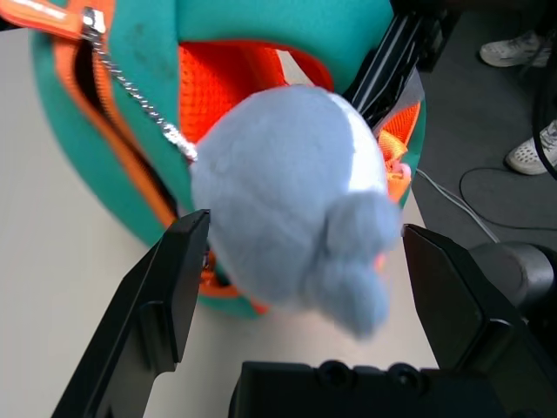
Which has the larger depth value, pixel (127,318) or pixel (378,96)?
Pixel (378,96)

Which has the larger depth value, pixel (412,386) or pixel (449,273)?
Pixel (449,273)

Which has the larger depth value, pixel (77,380) or pixel (383,99)?
Pixel (383,99)

